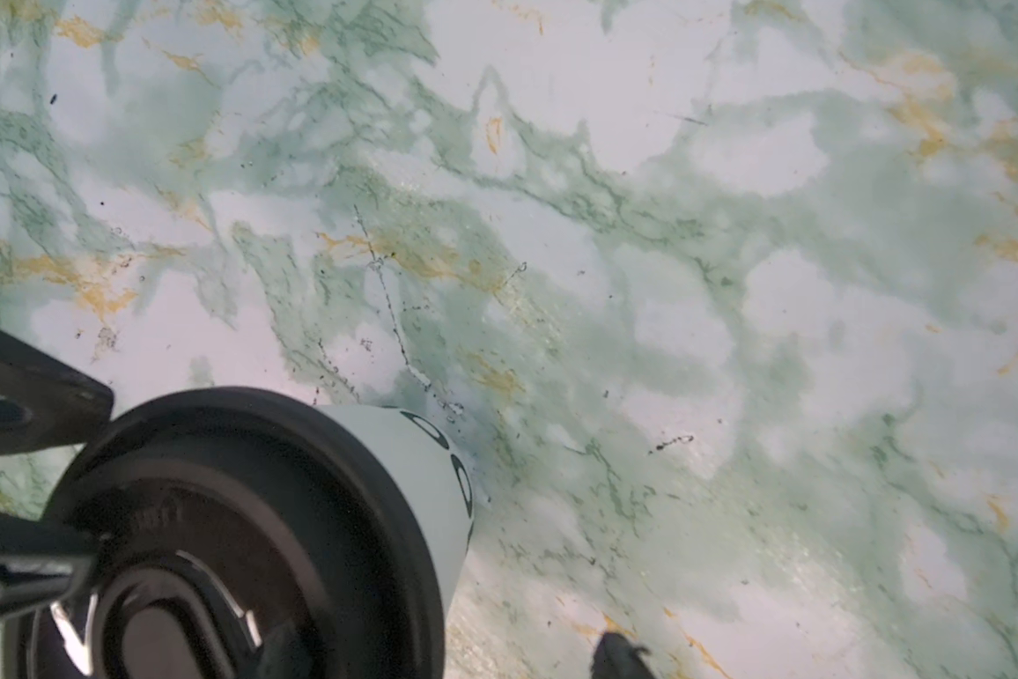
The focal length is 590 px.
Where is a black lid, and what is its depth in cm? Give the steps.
Pixel: (248, 515)
Opposite edges: (65, 603), (442, 650)
Size in pixels = sqrt((442 - 65)^2 + (650 - 603)^2) = 380 px
Physical size ≈ 7.0 cm
Distance from the camera = focal length * physical size / size in pixels = 590 * 7.0 / 380 = 10.9 cm
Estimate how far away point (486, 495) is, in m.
0.21
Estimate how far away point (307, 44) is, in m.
0.23
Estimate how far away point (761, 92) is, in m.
0.19
